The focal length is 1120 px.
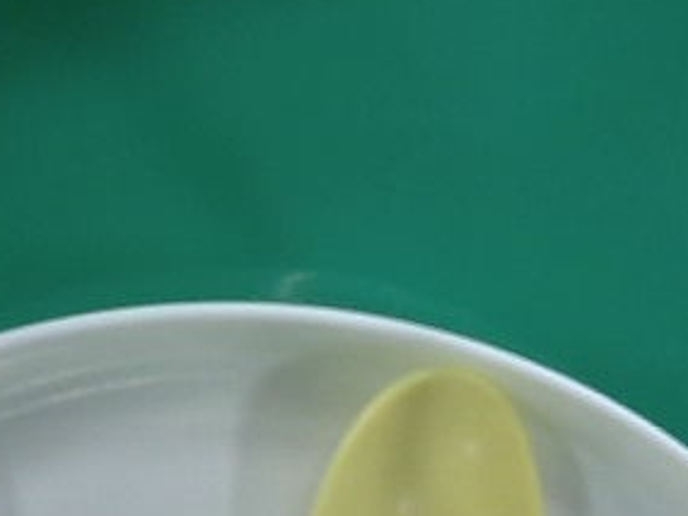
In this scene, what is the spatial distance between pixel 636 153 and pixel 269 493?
69mm

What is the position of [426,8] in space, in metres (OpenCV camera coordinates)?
(0.011, -0.034, 0.151)

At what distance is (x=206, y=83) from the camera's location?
0.496 ft

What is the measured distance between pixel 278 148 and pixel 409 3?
2.6cm

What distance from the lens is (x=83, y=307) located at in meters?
0.153

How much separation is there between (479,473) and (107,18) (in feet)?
0.257

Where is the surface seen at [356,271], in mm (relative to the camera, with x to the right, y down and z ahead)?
(2, 2, 155)

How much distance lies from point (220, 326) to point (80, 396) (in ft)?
0.071

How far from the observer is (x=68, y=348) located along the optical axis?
144 millimetres

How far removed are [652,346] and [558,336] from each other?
13 millimetres

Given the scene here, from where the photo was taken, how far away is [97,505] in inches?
5.96

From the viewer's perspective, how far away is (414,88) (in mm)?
152

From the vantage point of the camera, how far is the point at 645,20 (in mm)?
153

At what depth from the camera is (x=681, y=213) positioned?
0.156 meters

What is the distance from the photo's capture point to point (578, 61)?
0.502 ft

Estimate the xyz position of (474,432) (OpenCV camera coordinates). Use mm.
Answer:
(17, 23, 149)

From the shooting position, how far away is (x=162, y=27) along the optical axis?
15.0cm

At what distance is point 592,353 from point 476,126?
3.6 centimetres
